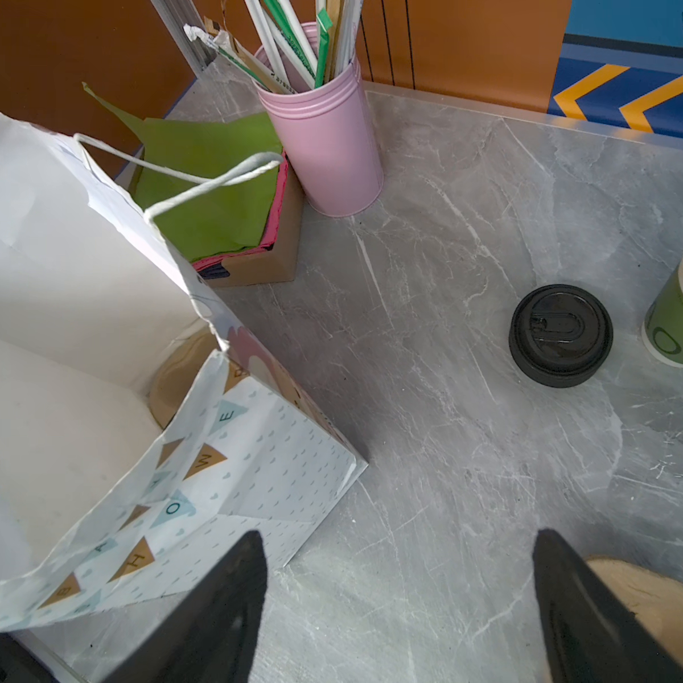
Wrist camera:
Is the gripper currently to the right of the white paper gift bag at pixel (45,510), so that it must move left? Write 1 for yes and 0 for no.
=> 1
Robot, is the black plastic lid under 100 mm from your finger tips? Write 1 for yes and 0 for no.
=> 0
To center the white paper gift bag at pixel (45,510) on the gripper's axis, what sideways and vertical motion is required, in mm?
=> Left: 172 mm, down: 72 mm.
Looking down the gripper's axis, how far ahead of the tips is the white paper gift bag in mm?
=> Approximately 71 mm.
